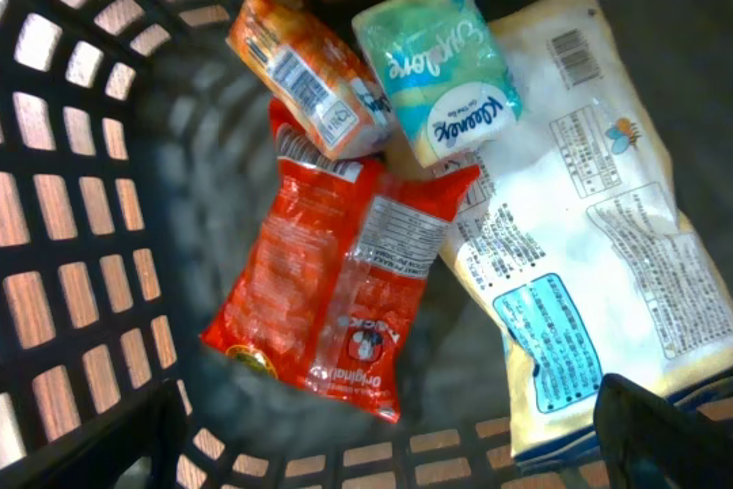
<question>After trading the spots of the orange snack packet at x=312, y=321 and the teal pack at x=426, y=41, which way would the teal pack have moved in the picture, right or left?
(a) right (b) left</question>
<answer>b</answer>
<question>As a shutter curtain closes across the frame starting from the right, which is hidden last, the teal pack or the orange snack packet at x=312, y=321?
(a) the teal pack (b) the orange snack packet</question>
<answer>b</answer>
